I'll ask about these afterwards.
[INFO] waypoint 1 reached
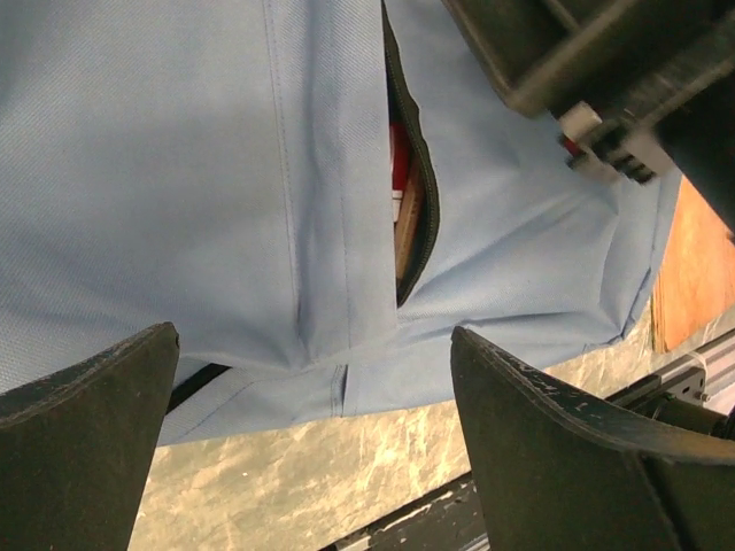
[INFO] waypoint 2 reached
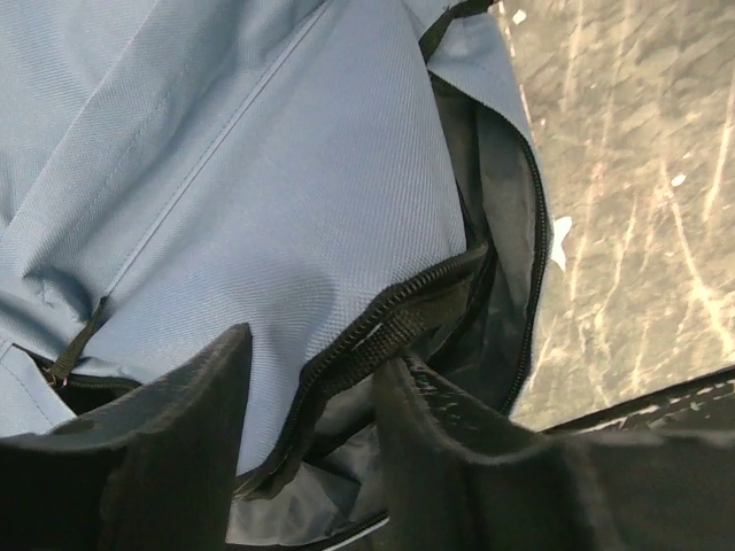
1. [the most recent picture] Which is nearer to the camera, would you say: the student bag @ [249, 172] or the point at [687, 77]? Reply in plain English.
Of the student bag @ [249, 172] and the point at [687, 77], the shallower in depth is the student bag @ [249, 172].
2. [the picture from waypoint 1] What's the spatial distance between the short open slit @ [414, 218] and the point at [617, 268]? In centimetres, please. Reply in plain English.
In the real scene, the short open slit @ [414, 218] and the point at [617, 268] are separated by 15.2cm, point to point.
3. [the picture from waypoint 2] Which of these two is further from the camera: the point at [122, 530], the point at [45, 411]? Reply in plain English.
Between the point at [122, 530] and the point at [45, 411], the greater distance from the camera belongs to the point at [45, 411].
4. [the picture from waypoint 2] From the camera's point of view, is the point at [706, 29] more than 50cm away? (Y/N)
N
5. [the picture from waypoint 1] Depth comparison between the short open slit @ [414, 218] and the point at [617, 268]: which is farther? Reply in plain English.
Of the two, the short open slit @ [414, 218] and the point at [617, 268], the farther is the point at [617, 268].
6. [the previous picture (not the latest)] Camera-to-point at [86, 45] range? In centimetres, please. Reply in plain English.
From where the picture was taken, the point at [86, 45] is about 19.1cm away.
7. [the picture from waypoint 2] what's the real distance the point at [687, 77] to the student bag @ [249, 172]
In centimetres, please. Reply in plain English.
distance from the point at [687, 77] to the student bag @ [249, 172] is roughly 27.2cm
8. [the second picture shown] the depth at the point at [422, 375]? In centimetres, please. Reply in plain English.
The estimated depth of the point at [422, 375] from the camera is 10.3cm.
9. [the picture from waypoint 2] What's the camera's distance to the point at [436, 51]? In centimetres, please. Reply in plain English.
The distance from the camera to the point at [436, 51] is 23.4cm.
